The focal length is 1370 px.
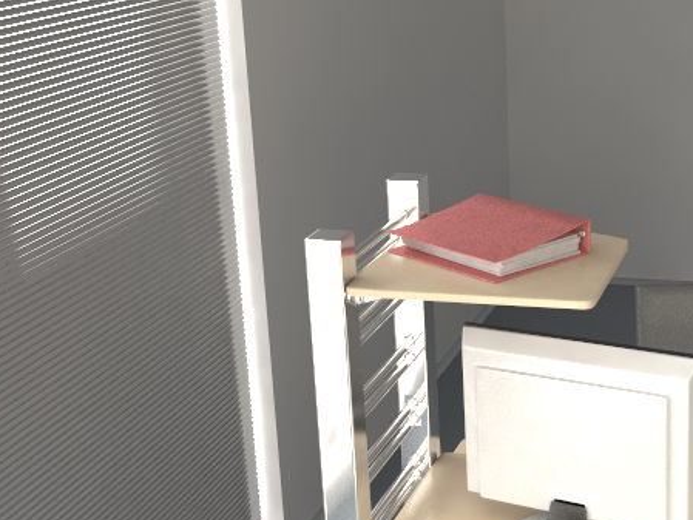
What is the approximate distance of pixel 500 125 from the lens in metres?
6.99

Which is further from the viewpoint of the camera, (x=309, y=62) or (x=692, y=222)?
(x=692, y=222)

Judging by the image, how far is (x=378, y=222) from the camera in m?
5.31

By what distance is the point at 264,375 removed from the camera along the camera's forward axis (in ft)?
14.6

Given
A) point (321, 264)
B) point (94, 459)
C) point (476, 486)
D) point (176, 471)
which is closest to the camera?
point (321, 264)

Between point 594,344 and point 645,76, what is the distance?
439 cm

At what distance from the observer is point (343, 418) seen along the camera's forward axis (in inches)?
105

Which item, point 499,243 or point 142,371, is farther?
point 142,371

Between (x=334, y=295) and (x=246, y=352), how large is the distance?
1.85 metres

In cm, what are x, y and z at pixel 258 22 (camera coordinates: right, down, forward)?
(-27, -72, 421)

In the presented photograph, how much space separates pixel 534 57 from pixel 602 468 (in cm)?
456

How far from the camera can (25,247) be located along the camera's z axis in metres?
3.25

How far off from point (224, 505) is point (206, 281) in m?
0.72

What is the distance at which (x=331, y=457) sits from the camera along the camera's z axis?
2697mm

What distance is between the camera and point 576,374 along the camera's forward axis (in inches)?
105

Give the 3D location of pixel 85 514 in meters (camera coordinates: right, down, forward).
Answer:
(-0.66, 0.65, 3.56)

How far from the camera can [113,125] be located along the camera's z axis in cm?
358

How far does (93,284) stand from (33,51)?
62 cm

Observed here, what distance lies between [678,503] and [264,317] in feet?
6.53

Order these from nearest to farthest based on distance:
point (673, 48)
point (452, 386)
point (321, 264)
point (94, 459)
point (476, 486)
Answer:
point (321, 264) < point (476, 486) < point (94, 459) < point (452, 386) < point (673, 48)

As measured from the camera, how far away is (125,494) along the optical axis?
147 inches

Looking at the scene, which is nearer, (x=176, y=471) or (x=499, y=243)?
(x=499, y=243)

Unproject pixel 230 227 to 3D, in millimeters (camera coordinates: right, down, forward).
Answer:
(-352, -100, 4254)
